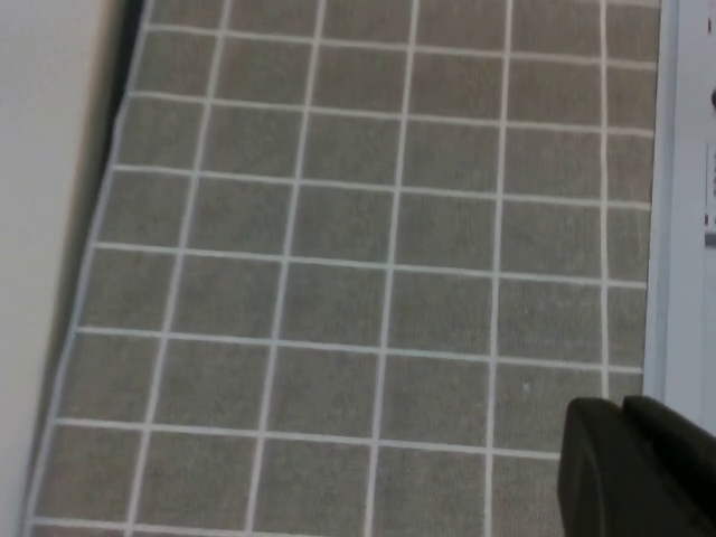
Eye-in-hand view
Do you think the spot at pixel (65, 503) or the spot at pixel (67, 200) is closer to the camera?
The spot at pixel (65, 503)
Please give distance of the spot at pixel (640, 166) from the spot at pixel (67, 200). Report lengths in cm. Round it.
30 cm
Give the depth of the spot at pixel (336, 252) relative to the camera. Report lengths in cm. Round it.
35 cm
